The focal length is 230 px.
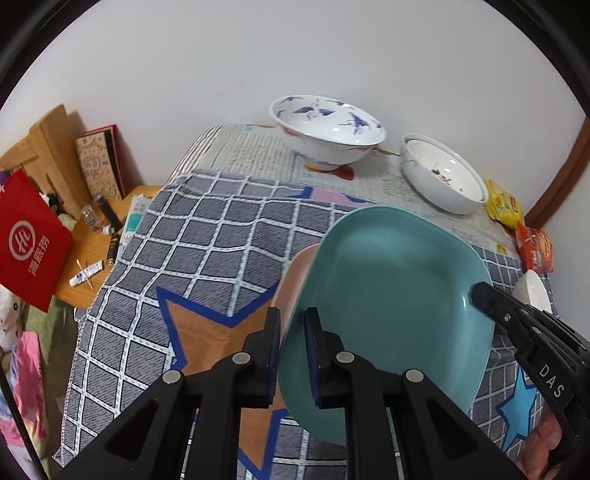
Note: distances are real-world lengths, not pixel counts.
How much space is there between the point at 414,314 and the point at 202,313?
166mm

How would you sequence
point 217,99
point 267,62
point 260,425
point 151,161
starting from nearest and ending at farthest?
point 260,425, point 267,62, point 217,99, point 151,161

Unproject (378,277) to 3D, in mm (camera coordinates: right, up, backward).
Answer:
(58, -14, -144)

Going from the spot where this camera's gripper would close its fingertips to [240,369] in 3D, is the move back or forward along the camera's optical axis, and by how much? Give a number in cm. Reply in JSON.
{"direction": "back", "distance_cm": 5.9}

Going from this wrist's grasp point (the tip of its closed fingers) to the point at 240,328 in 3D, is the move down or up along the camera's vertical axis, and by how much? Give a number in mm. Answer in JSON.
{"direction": "down", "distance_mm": 25}

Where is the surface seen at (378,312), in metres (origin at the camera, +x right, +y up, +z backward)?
(0.057, -0.037, -0.138)

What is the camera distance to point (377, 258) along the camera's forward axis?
14.4 centimetres

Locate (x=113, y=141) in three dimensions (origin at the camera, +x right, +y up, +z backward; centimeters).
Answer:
(-44.3, 28.7, -38.1)

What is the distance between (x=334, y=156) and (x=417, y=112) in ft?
0.83

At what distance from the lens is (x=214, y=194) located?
0.28m

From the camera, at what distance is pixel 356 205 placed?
0.28 meters

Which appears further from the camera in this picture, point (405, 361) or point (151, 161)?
point (151, 161)

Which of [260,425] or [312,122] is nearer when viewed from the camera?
[260,425]

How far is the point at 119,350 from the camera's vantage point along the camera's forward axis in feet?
0.48

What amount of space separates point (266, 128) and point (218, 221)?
25.6cm

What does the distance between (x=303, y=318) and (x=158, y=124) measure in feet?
1.75

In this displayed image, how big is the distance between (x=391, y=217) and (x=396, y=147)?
14.79 inches

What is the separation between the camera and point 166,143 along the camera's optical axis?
432mm

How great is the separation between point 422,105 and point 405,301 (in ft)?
1.35

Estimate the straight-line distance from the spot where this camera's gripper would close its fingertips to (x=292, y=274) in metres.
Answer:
0.07

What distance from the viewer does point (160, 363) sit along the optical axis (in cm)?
15.2

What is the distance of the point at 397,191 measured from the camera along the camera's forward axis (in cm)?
33.9

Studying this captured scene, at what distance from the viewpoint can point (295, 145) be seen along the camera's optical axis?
283 mm

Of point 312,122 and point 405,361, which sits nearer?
point 405,361

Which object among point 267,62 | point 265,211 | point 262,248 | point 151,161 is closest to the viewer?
point 262,248

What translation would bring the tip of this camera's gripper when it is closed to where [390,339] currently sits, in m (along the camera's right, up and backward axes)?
(0.066, -0.020, -0.003)

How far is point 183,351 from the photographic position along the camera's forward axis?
6.38 inches
